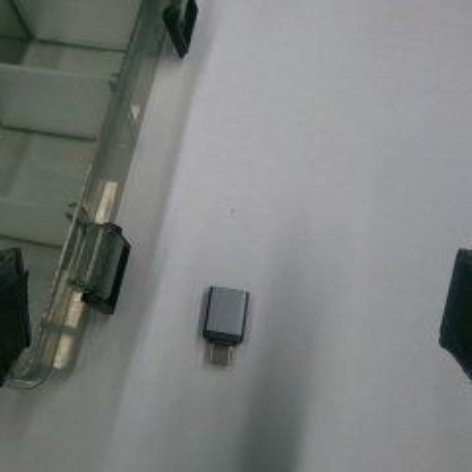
Prompt: How far does the camera sit from the small grey USB adapter seen at (227, 307)?
Response: 15.3 cm

Prompt: Let's figure out how wide the small grey USB adapter seen at (227, 307) is.
Response: 1.4 cm

Prompt: How much does the small grey USB adapter seen at (227, 307) measure along its longest side?
Response: 2.6 cm

